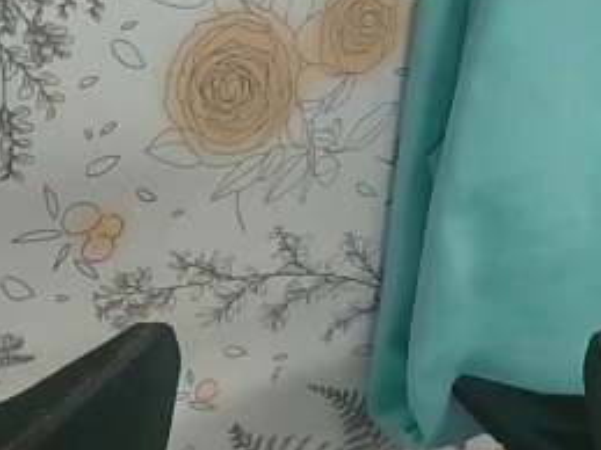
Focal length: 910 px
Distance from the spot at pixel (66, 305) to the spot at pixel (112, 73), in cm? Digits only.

6.1

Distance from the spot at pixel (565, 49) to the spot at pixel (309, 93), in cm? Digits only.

8.7

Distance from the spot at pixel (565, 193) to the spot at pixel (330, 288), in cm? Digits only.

8.6

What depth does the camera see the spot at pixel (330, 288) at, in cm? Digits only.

28.5

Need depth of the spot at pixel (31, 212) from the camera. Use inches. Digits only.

8.7

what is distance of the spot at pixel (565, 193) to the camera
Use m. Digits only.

0.299

